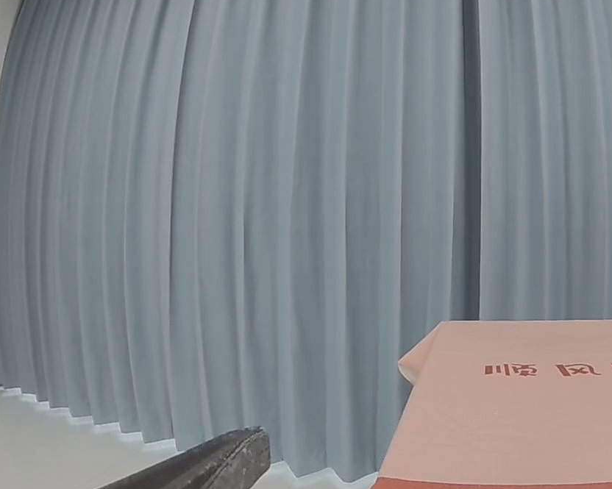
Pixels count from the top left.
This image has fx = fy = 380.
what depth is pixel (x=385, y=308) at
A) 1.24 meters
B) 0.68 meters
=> A
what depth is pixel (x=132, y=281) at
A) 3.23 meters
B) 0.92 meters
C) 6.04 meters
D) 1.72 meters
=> D
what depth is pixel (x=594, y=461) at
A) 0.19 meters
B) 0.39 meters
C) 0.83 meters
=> A
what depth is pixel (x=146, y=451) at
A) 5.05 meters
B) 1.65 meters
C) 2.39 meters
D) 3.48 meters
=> B
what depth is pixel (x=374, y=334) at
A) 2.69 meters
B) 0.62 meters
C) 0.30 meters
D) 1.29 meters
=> D
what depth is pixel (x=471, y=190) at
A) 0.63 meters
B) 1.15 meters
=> B
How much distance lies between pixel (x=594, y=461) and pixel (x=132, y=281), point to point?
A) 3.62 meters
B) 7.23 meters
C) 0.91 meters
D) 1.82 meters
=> D
